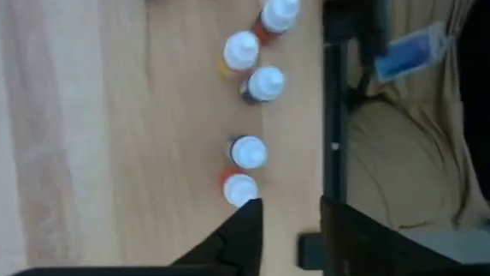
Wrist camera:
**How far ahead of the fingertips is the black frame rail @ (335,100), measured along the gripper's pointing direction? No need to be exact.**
10 centimeters

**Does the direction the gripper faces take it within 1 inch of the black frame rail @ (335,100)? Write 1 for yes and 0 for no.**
0

